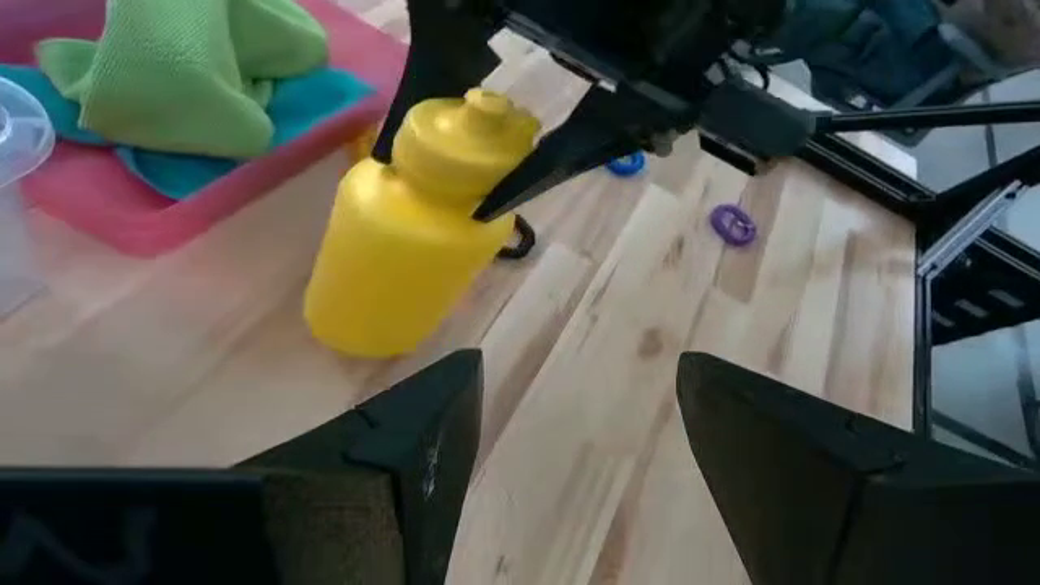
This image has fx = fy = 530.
> Find the true width of the yellow plastic bottle.
8.0 cm
> Work out how far the green cloth at (168, 83) is from the camera's viewpoint.
31.5 cm
> From the camera, how far is the yellow plastic bottle?
25.1 cm
